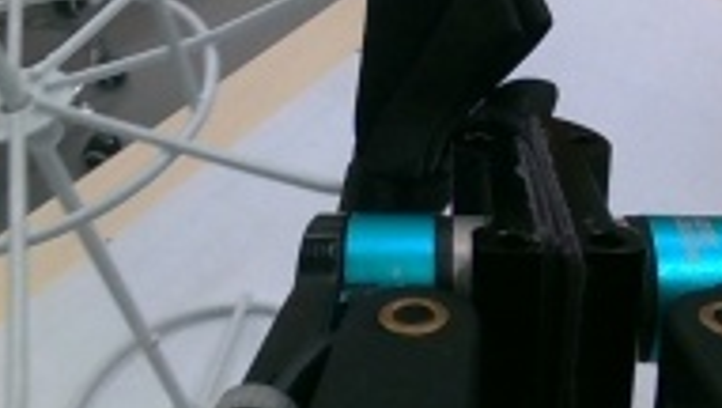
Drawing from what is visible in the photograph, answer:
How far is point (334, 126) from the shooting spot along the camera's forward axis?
0.499 m

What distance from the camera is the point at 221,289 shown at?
42.5 cm

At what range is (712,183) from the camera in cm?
43.8

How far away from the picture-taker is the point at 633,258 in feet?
0.259

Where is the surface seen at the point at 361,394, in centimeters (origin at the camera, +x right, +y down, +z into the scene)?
(0.0, 1.4, 6.3)

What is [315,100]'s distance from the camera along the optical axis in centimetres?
51.6

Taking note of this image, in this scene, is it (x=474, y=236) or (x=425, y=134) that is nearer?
(x=474, y=236)

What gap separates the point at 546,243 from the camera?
0.275ft

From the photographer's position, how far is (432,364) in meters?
0.066

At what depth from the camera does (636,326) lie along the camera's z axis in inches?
3.17

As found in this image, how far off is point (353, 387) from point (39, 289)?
407 mm

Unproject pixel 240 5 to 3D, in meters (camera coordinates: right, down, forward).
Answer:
(-0.253, -0.423, 1.741)

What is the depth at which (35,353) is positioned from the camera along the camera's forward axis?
411 millimetres

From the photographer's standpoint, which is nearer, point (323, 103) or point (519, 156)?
point (519, 156)

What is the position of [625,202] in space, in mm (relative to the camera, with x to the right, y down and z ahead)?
(145, -1, 436)

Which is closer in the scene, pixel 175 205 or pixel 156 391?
pixel 156 391

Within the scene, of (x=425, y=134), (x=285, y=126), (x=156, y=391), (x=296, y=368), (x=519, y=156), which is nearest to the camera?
(x=296, y=368)

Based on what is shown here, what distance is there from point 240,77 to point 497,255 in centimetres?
50.0

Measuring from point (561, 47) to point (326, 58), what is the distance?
16.1 centimetres

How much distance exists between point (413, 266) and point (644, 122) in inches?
16.67

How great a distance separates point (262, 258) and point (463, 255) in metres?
0.353

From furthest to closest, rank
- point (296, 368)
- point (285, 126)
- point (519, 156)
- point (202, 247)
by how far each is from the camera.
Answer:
point (285, 126) > point (202, 247) > point (519, 156) > point (296, 368)

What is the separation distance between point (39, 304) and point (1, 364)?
3.5 centimetres
